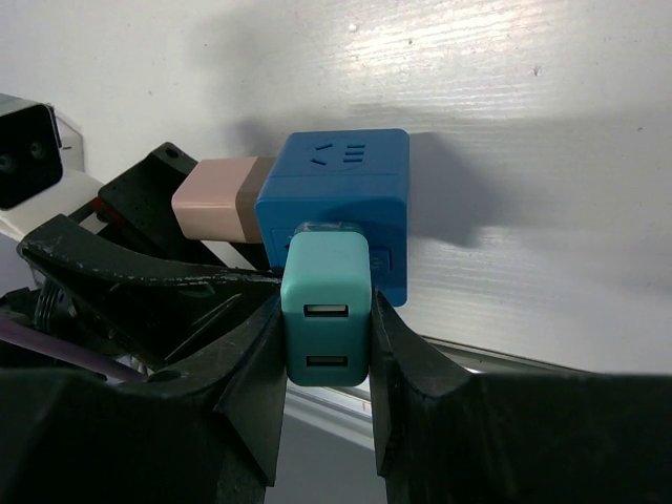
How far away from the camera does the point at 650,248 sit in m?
0.166

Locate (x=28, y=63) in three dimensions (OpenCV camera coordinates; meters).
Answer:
(-0.330, -0.195, 0.427)

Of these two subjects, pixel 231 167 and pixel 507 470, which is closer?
pixel 507 470

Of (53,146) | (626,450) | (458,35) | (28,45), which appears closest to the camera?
(626,450)

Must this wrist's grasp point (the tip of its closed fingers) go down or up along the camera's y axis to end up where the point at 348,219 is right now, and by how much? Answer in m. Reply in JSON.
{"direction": "up", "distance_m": 0.030}

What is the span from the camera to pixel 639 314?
17.5cm

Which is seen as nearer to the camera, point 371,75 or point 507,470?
point 507,470

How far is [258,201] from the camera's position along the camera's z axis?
158mm

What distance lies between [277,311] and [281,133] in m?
0.162

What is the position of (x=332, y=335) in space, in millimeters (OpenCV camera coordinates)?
(-4, 26, 127)

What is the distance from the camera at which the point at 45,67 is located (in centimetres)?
40.9

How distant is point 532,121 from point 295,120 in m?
0.134

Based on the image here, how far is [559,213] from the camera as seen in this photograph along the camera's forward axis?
0.181 metres

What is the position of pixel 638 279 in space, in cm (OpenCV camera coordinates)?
(12.3, 1.3, 17.1)

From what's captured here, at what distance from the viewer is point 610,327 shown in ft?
0.603

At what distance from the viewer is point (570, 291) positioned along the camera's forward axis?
7.44 inches

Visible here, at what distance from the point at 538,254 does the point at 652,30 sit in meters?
0.095

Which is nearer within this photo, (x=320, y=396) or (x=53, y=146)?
(x=53, y=146)

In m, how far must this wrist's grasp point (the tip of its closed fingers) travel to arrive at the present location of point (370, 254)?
0.026

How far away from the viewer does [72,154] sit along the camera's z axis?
1.358 feet

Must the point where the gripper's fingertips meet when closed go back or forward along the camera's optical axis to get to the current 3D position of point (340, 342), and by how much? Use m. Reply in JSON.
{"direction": "back", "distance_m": 0.021}

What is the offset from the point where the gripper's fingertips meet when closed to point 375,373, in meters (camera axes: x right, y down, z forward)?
(0.014, 0.017, -0.030)

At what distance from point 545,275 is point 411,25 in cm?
13.3

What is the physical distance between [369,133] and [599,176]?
0.099 metres

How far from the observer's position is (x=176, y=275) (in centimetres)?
17.5

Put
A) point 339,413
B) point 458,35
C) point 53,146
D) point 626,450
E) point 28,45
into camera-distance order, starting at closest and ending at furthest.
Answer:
1. point 626,450
2. point 458,35
3. point 53,146
4. point 339,413
5. point 28,45

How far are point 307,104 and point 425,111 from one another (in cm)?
7.5
